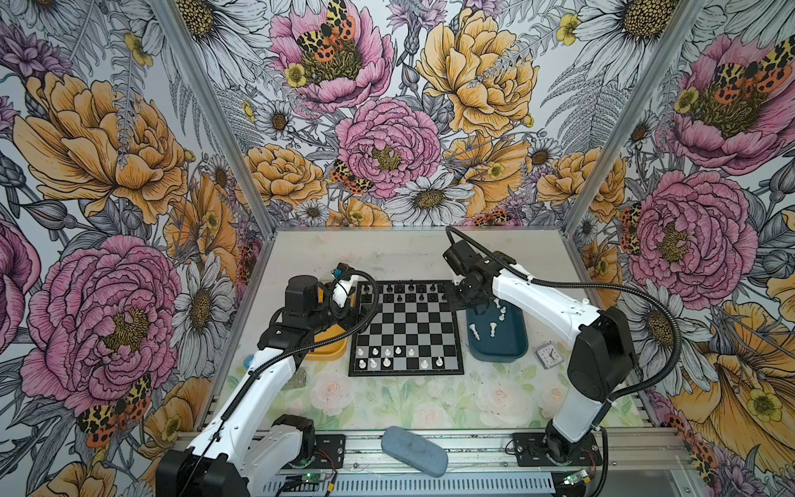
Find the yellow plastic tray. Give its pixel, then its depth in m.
(333, 351), 0.855 m
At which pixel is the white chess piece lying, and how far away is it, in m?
(472, 325), 0.953 m
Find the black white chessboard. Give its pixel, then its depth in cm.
(414, 331), 94.0 cm
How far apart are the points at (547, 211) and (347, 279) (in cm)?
89.4
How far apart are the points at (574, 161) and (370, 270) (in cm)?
78.3
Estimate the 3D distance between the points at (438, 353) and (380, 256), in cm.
42.2
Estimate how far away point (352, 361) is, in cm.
87.9
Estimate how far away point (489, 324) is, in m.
0.961
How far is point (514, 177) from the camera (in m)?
1.103
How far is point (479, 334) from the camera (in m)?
0.941
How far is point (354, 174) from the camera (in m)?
1.088
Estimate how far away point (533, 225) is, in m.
1.283
